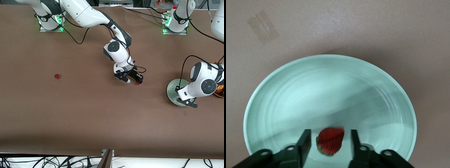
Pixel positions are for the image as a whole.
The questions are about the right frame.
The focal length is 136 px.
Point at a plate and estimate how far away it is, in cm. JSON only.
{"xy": [331, 84], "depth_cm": 15.9}
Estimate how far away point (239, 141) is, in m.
0.189
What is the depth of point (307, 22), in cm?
14.4
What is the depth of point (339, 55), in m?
0.136
